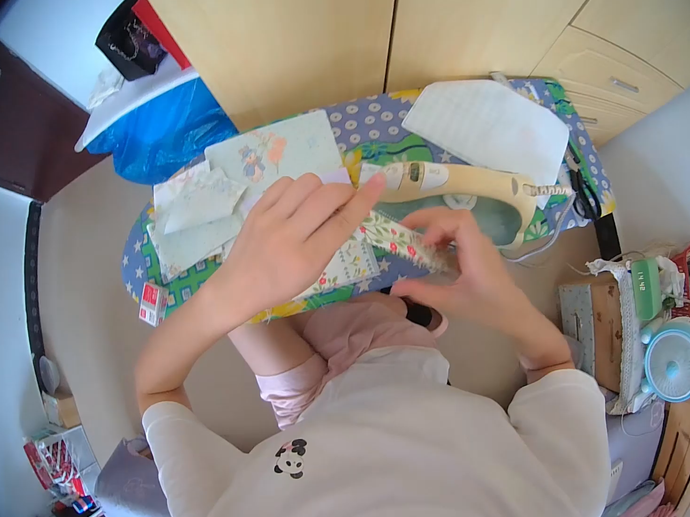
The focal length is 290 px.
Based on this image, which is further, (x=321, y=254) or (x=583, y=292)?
(x=583, y=292)

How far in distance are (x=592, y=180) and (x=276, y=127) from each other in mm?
560

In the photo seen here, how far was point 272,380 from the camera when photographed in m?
0.490

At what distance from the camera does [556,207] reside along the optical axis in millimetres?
379

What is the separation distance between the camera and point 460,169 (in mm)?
284

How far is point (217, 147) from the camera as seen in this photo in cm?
40.5

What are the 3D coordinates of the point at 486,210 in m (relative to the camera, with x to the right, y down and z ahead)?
(0.178, -0.062, 0.330)

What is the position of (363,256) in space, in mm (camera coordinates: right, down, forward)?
(25, -2, 390)

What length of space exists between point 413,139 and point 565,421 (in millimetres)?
417

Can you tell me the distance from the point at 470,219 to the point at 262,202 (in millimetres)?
152

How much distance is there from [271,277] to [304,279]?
2.3 centimetres

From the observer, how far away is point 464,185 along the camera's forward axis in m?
0.284

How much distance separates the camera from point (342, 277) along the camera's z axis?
387 millimetres

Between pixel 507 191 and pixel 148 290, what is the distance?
1.633 feet

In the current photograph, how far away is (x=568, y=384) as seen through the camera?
0.697ft

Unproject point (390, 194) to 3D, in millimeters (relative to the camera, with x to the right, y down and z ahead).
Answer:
(53, -75, 329)

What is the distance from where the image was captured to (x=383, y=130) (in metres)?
0.406

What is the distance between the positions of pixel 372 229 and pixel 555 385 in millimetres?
251

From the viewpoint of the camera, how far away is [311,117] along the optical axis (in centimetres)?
41.4

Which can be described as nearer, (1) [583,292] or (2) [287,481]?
(2) [287,481]
